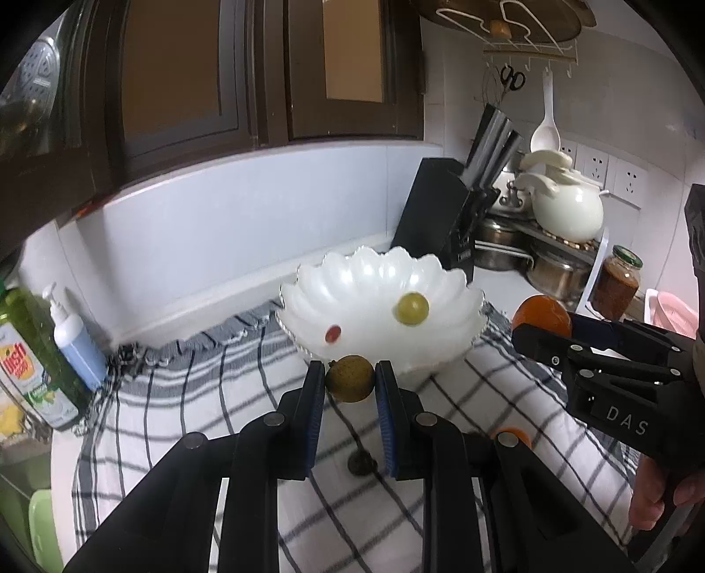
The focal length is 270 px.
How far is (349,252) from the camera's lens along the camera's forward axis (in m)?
0.525

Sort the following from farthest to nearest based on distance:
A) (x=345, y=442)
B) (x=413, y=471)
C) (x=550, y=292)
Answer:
(x=550, y=292) > (x=345, y=442) > (x=413, y=471)

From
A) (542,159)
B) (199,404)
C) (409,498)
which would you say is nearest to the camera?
(409,498)

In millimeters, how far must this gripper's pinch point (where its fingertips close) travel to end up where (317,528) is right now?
180

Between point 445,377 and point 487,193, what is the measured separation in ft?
0.907

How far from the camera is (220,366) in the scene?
342 mm

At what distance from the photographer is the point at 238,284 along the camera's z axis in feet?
1.394

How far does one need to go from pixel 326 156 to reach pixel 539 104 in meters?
0.470

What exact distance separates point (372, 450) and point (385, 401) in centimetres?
20.0

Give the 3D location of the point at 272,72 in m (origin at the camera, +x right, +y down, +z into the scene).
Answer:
(-0.132, -0.394, 0.332)

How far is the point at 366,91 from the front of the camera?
18.08 inches

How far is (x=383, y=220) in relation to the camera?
1.820 feet

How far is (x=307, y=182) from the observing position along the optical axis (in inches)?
16.44

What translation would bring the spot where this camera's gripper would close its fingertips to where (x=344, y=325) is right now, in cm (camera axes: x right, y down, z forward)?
(-0.6, 0.3, 27.0)

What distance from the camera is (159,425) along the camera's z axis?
0.255 meters

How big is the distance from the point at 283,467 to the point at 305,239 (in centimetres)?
44.2

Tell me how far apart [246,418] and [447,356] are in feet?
0.832

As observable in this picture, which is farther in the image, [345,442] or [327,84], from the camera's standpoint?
[327,84]

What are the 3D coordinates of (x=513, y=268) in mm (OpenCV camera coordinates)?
(381, -72, 544)

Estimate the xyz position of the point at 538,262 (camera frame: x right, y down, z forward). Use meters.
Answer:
(0.389, -0.078, 0.455)

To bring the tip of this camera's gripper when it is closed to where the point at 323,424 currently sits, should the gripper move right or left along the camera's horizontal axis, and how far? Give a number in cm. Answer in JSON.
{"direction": "left", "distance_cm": 2.8}

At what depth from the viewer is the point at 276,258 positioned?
0.456 meters

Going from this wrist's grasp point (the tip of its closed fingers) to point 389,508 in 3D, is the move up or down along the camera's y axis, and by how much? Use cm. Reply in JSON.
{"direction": "down", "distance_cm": 15.8}

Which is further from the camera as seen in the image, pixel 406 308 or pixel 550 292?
pixel 550 292

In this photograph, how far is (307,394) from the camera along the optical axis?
89mm

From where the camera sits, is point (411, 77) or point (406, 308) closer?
point (406, 308)

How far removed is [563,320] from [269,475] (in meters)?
0.173
